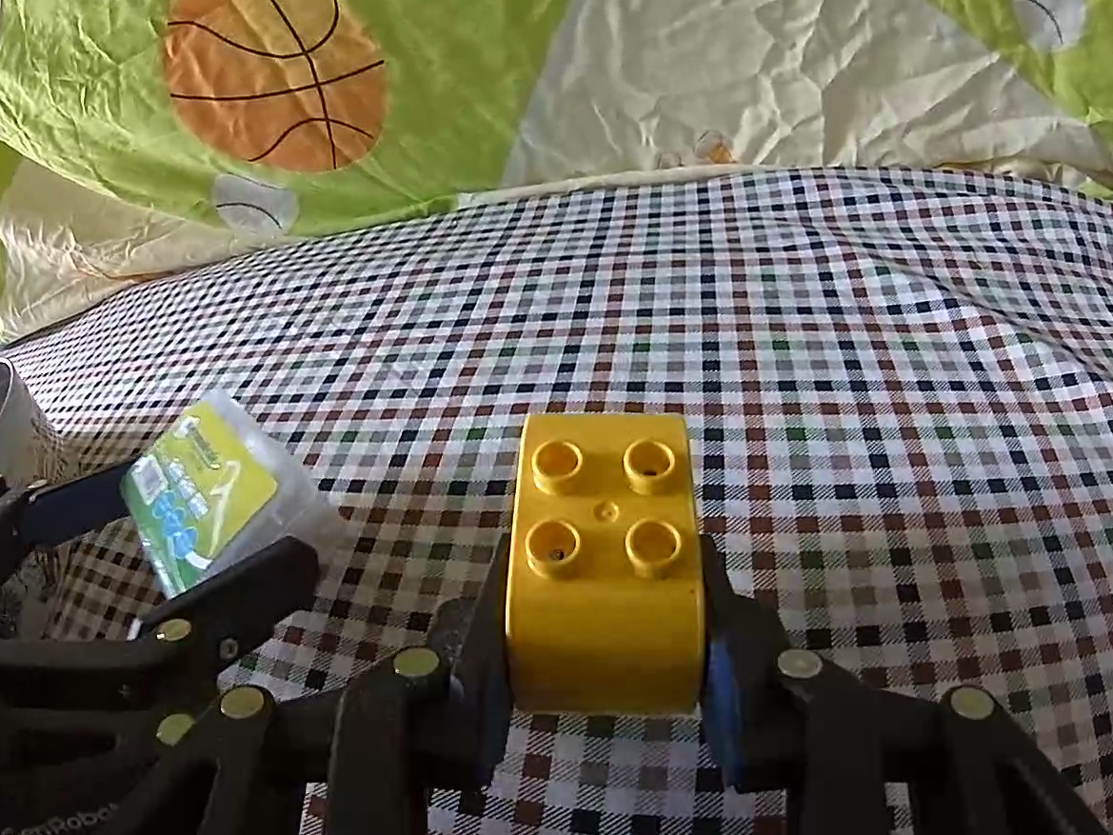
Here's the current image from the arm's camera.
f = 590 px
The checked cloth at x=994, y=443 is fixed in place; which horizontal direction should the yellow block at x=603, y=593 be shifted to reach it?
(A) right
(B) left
(A) right
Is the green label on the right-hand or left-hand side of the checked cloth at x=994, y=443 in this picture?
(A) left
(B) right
(A) left
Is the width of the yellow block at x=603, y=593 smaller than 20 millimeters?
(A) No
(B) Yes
(A) No
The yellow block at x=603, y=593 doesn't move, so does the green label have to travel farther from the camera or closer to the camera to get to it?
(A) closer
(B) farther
(A) closer
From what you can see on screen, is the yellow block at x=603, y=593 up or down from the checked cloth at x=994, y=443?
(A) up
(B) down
(B) down
